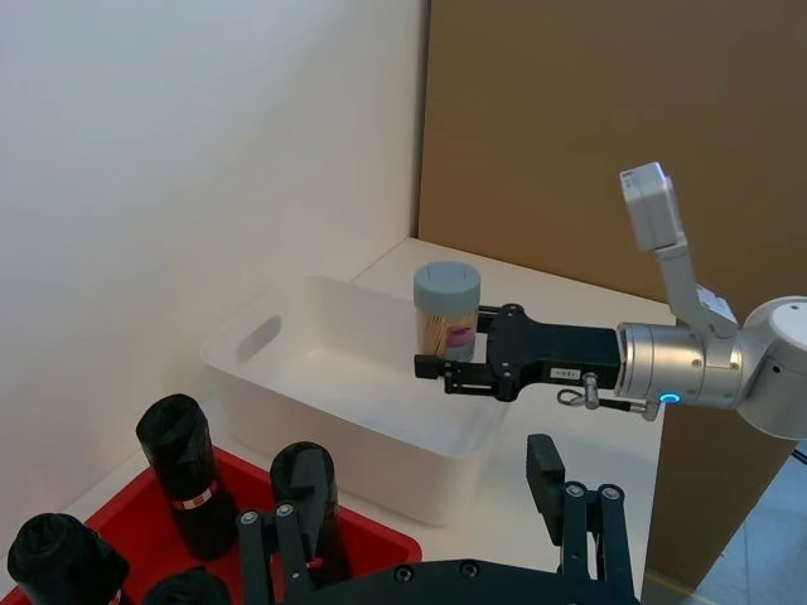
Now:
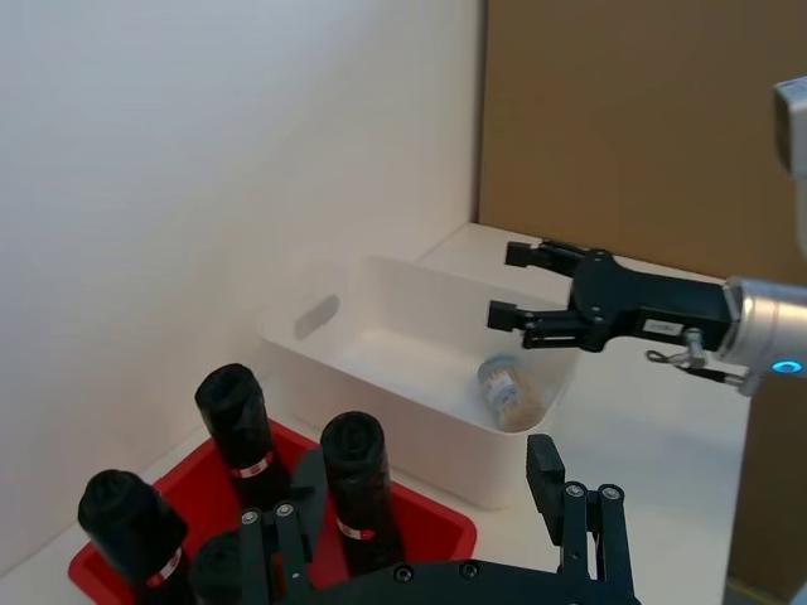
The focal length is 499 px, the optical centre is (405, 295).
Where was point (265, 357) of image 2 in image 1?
[205, 380]
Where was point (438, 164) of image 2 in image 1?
[378, 183]
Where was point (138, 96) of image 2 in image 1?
[72, 116]
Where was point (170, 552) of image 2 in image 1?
[109, 596]
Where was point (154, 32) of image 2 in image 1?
[91, 50]
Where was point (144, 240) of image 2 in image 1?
[77, 263]
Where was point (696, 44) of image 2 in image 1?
[617, 83]
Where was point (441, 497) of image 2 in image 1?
[386, 516]
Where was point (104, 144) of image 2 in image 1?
[34, 165]
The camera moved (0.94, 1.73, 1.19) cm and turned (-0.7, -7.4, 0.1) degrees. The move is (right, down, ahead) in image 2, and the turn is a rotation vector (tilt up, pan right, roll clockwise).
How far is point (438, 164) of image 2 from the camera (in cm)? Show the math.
Match in image 1: (378, 183)
Lens distortion: small
Corrected for the turn = (378, 183) rotated by (0.7, 7.4, -0.1) degrees = (442, 176)
Disparity in y = 176 - 164 = 12 px
Pixels from centre = 176 - 295 = -119 px
Depth = (focal length * move down - pixels from centre * move ahead) / disparity = (499 * 1.73 - (-119) * 1.19) / 12 = (863.27 - (-141.61)) / 12 = 1004.88 / 12 = 83.7 cm
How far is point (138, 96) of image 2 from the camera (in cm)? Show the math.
Match in image 1: (72, 116)
Lens distortion: small
Corrected for the turn = (72, 116) rotated by (0.7, 7.4, -0.1) degrees = (157, 123)
Disparity in y = 123 - 96 = 27 px
Pixels from centre = 123 - 295 = -172 px
Depth = (focal length * move down - pixels from centre * move ahead) / disparity = (499 * 1.73 - (-172) * 1.19) / 27 = (863.27 - (-204.68)) / 27 = 1067.95 / 27 = 39.6 cm
